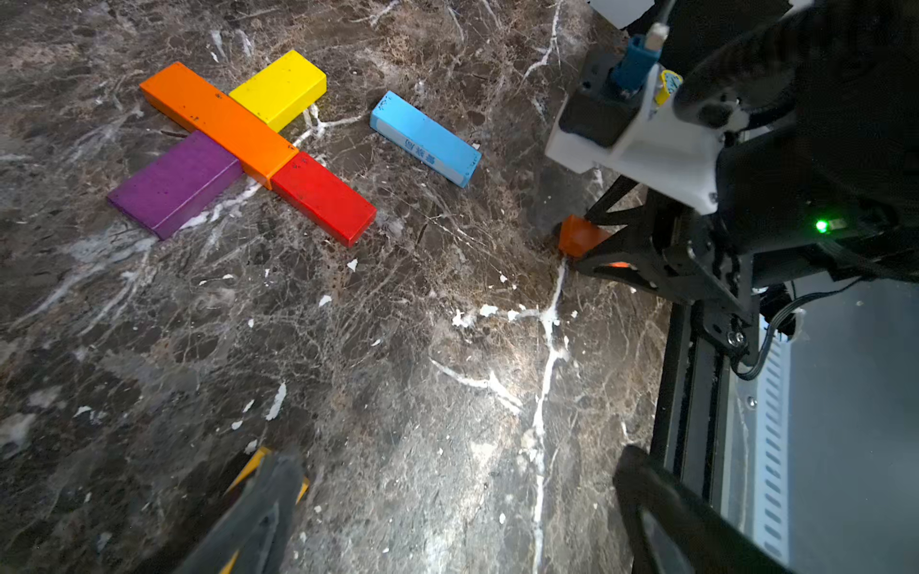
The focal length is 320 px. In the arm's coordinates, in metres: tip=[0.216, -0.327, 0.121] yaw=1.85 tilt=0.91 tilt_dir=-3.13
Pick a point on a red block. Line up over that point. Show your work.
Red block: pixel (322, 198)
Where the gripper would land: (393, 441)
Gap right in the picture ≈ -0.056 m
Gap up in the picture ≈ 0.135 m
Picture right, in the arm's axes = (cos(yaw), sin(yaw)) = (cos(1.85), sin(1.85)) = (-0.276, 0.961)
Picture up, in the arm's axes = (-sin(yaw), cos(yaw)) = (-0.961, -0.276)
Move = gap right × picture right + gap up × picture up = -0.056 × (-0.276, 0.961) + 0.135 × (-0.961, -0.276) = (-0.114, -0.091) m
Goal = tip + move = (0.216, -0.327) + (-0.114, -0.091) = (0.102, -0.418) m
Length of the move = √((-0.114)² + (-0.091)²) = 0.146 m
Lined up before moving (within 0.02 m)? 0.146 ≥ 0.02, so no
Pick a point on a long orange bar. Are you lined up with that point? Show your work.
Long orange bar: pixel (218, 119)
Where the gripper would land: (393, 441)
Gap right in the picture ≈ -0.122 m
Gap up in the picture ≈ 0.173 m
Picture right, in the arm's axes = (cos(yaw), sin(yaw)) = (cos(1.85), sin(1.85)) = (-0.276, 0.961)
Picture up, in the arm's axes = (-sin(yaw), cos(yaw)) = (-0.961, -0.276)
Move = gap right × picture right + gap up × picture up = -0.122 × (-0.276, 0.961) + 0.173 × (-0.961, -0.276) = (-0.133, -0.165) m
Goal = tip + move = (0.216, -0.327) + (-0.133, -0.165) = (0.083, -0.492) m
Length of the move = √((-0.133)² + (-0.165)²) = 0.212 m
Lined up (within 0.02 m)? 0.212 ≥ 0.02, so no
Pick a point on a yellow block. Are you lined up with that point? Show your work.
Yellow block: pixel (278, 90)
Where the gripper would land: (393, 441)
Gap right in the picture ≈ -0.095 m
Gap up in the picture ≈ 0.206 m
Picture right, in the arm's axes = (cos(yaw), sin(yaw)) = (cos(1.85), sin(1.85)) = (-0.276, 0.961)
Picture up, in the arm's axes = (-sin(yaw), cos(yaw)) = (-0.961, -0.276)
Move = gap right × picture right + gap up × picture up = -0.095 × (-0.276, 0.961) + 0.206 × (-0.961, -0.276) = (-0.172, -0.148) m
Goal = tip + move = (0.216, -0.327) + (-0.172, -0.148) = (0.044, -0.475) m
Length of the move = √((-0.172)² + (-0.148)²) = 0.227 m
Lined up (within 0.02 m)? 0.227 ≥ 0.02, so no
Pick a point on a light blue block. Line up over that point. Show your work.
Light blue block: pixel (424, 138)
Where the gripper would land: (393, 441)
Gap right in the picture ≈ 0.008 m
Gap up in the picture ≈ 0.198 m
Picture right, in the arm's axes = (cos(yaw), sin(yaw)) = (cos(1.85), sin(1.85)) = (-0.276, 0.961)
Picture up, in the arm's axes = (-sin(yaw), cos(yaw)) = (-0.961, -0.276)
Move = gap right × picture right + gap up × picture up = 0.008 × (-0.276, 0.961) + 0.198 × (-0.961, -0.276) = (-0.192, -0.047) m
Goal = tip + move = (0.216, -0.327) + (-0.192, -0.047) = (0.024, -0.374) m
Length of the move = √((-0.192)² + (-0.047)²) = 0.198 m
Lined up before moving (within 0.02 m)? 0.198 ≥ 0.02, so no
